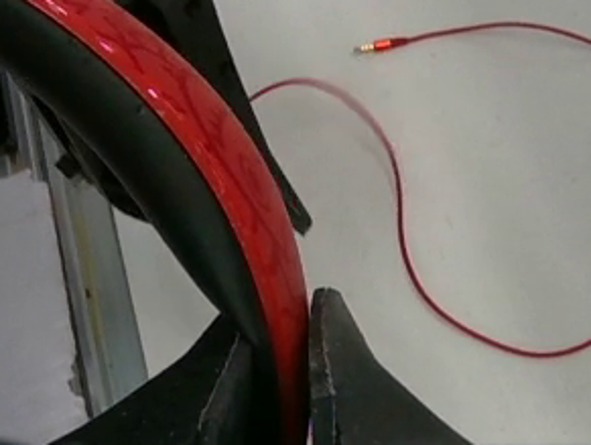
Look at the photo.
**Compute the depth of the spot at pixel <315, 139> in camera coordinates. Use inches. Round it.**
21

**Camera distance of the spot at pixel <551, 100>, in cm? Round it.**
52

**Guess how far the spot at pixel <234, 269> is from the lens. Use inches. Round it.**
4

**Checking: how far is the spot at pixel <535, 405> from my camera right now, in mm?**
445

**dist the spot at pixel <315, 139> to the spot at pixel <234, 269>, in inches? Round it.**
17

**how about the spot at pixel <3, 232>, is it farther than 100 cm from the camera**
Nope.

